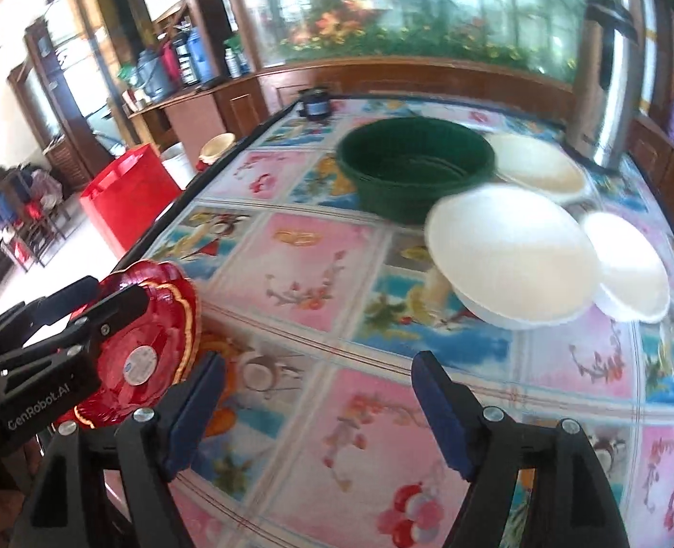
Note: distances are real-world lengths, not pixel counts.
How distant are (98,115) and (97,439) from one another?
4672mm

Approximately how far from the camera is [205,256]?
316 millimetres

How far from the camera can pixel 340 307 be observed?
24.8 cm

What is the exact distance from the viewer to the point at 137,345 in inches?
9.40

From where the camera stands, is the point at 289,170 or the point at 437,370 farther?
the point at 289,170

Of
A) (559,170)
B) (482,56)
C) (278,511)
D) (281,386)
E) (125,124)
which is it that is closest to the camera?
(278,511)

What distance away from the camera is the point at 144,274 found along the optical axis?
0.813ft

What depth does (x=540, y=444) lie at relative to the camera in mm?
59

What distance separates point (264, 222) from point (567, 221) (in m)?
0.320

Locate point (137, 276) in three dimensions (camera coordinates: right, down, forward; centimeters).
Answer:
(-19.9, 0.2, 24.8)

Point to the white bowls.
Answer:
(508, 258)

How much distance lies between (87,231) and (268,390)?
2832 millimetres

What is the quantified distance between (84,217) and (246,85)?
7.665ft

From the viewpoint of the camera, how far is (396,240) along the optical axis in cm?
28.7

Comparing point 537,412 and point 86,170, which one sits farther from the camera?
point 86,170

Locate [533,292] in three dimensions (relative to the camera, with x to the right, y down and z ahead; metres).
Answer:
(0.174, 0.016, 0.220)

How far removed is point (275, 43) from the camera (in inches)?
42.55

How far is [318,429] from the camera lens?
0.608 ft
